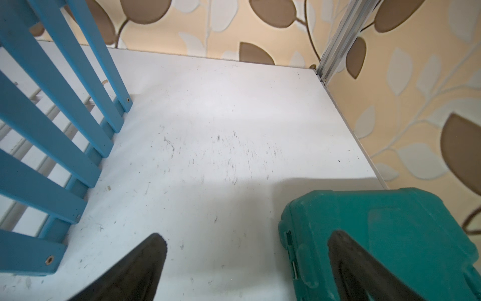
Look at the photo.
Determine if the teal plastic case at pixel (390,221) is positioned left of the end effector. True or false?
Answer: False
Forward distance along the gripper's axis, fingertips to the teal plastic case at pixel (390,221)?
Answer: Measured along the approach axis, the fingertips are short of the teal plastic case at pixel (390,221) by 2.4in.
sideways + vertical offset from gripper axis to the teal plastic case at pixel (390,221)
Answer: The in-plane displacement from the gripper axis to the teal plastic case at pixel (390,221) amounts to 5.8in to the right and 2.0in down.
